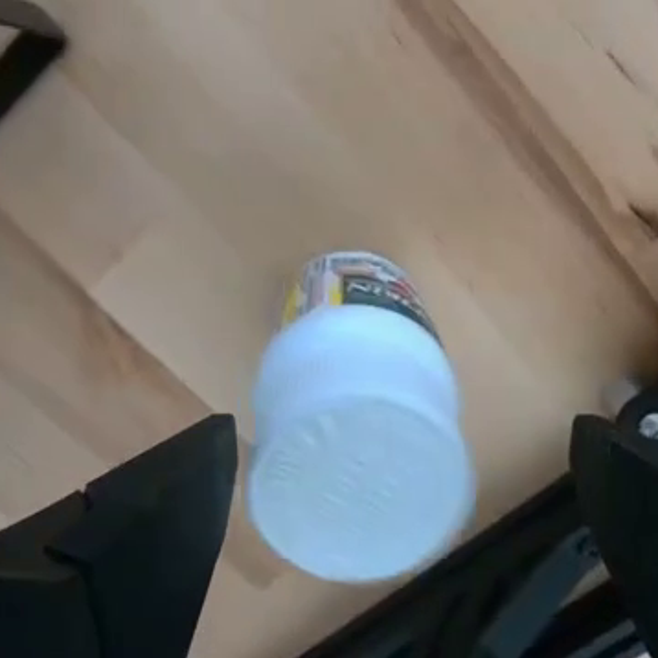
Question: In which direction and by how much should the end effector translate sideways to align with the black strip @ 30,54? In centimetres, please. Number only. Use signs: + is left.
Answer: 10.2

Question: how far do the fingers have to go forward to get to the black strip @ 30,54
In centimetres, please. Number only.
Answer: 8.8

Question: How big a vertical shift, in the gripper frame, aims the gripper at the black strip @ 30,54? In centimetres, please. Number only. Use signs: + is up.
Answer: 7.2

